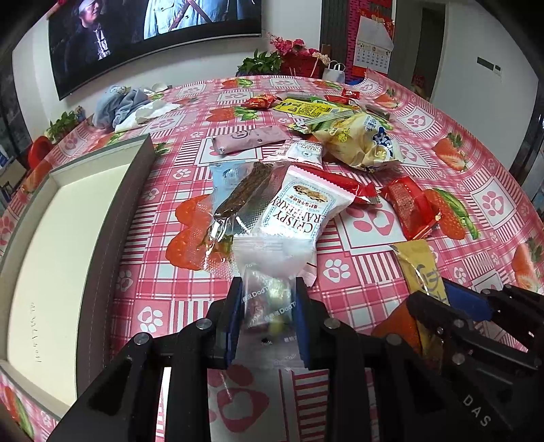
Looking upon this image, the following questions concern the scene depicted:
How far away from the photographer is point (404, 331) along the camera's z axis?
0.105 metres

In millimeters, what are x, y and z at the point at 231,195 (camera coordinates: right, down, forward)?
(-25, -26, 143)

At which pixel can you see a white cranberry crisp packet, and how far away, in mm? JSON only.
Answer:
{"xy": [302, 207], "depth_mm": 136}

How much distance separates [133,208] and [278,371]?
0.587 ft

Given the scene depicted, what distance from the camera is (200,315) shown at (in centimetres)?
11.7

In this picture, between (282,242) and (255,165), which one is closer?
(282,242)

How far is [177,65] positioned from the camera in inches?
43.25

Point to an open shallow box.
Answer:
(68,238)

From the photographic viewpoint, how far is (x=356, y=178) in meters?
0.199

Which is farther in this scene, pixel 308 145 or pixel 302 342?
pixel 308 145

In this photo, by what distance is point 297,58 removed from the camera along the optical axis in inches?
41.98

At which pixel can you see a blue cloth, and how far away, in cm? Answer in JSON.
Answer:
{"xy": [121, 106], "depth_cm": 30.6}

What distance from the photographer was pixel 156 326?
0.360ft

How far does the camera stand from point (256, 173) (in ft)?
0.519

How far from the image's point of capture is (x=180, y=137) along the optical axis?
0.843ft

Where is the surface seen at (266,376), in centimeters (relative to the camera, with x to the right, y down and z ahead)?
(0.0, 7.9, 9.5)

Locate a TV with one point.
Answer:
(142,34)

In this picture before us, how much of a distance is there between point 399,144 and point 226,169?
0.899 ft

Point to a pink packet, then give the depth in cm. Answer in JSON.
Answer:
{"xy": [251, 138], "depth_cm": 22.5}

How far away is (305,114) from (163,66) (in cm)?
158.4

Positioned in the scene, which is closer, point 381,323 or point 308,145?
point 381,323

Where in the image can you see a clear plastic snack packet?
(272, 258)

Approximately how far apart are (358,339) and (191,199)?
0.546ft
